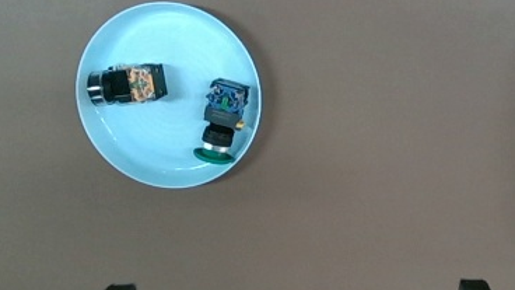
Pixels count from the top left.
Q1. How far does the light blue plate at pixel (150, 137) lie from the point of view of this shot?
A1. 553 millimeters

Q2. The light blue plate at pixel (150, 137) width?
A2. 185 millimeters

